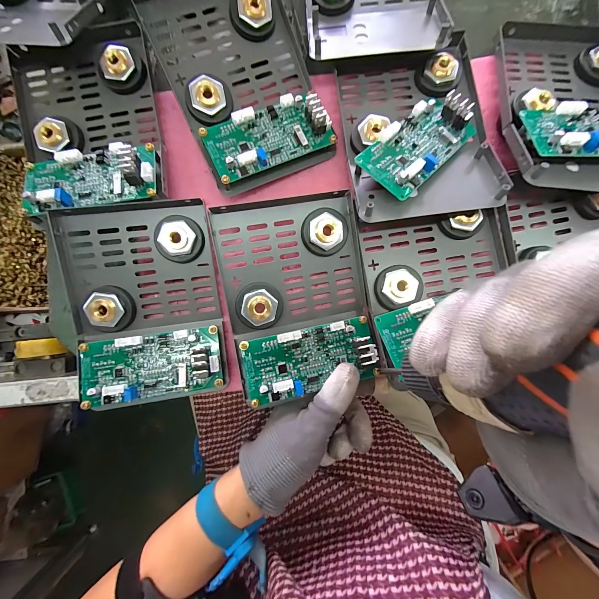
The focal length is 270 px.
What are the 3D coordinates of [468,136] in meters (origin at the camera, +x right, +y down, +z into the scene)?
(0.142, -0.136, 0.228)

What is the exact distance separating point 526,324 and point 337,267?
0.569ft

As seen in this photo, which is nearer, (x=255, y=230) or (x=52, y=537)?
(x=255, y=230)

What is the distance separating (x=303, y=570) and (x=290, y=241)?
0.264 m

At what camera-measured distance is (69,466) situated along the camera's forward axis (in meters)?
0.874

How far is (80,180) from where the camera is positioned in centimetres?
22.1

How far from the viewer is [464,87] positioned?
235 mm

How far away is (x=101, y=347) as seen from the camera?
8.60 inches

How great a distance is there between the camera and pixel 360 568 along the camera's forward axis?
0.198m

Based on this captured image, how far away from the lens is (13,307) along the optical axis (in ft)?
0.943

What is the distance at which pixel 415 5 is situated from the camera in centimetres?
24.3

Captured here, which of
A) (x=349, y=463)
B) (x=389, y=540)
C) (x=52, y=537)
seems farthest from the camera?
(x=52, y=537)

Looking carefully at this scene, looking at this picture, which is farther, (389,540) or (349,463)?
(349,463)

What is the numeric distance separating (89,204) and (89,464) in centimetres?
105.9

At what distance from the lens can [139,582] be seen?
0.625 feet

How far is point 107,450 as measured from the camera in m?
0.920

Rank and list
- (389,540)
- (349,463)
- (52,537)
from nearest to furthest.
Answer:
(389,540) < (349,463) < (52,537)

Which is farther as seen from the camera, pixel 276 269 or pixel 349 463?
pixel 349 463

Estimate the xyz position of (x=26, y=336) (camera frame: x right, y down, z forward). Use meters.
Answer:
(-0.284, 0.039, 0.283)

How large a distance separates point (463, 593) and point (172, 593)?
7.57 inches

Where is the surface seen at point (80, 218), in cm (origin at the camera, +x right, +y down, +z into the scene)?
(-17.4, -6.4, 21.6)

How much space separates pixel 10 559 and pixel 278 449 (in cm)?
119.2

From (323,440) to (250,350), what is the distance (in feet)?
0.279
